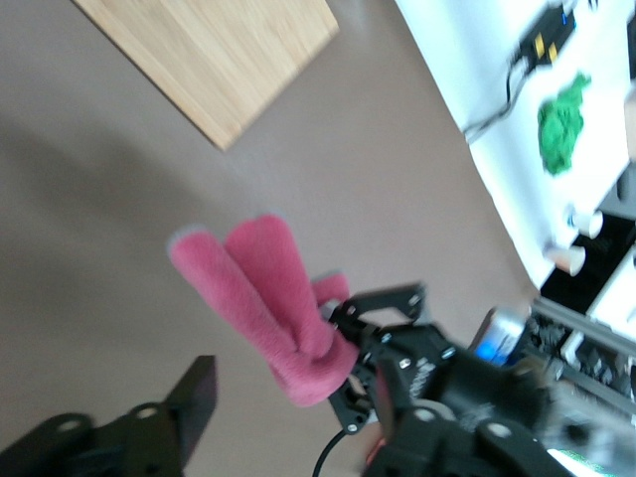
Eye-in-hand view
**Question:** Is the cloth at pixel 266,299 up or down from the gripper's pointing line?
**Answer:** up

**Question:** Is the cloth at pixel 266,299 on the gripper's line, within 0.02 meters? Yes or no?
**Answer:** no

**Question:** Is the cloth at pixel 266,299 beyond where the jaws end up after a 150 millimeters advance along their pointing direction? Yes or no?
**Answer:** no

